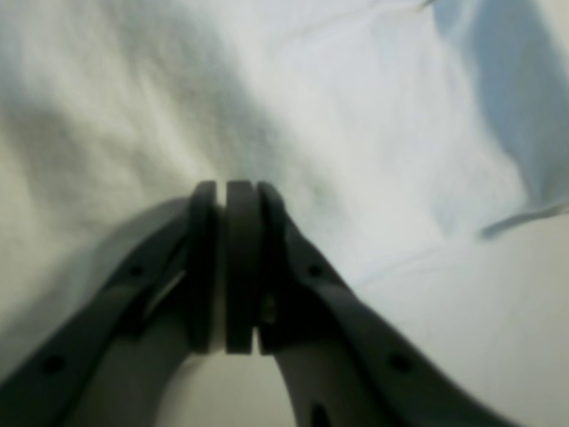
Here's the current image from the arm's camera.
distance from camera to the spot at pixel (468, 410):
5.7 cm
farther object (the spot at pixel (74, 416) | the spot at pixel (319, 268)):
the spot at pixel (319, 268)
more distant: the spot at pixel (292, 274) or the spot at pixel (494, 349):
the spot at pixel (494, 349)
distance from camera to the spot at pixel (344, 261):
15.2 cm
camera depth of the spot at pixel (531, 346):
18.9 cm
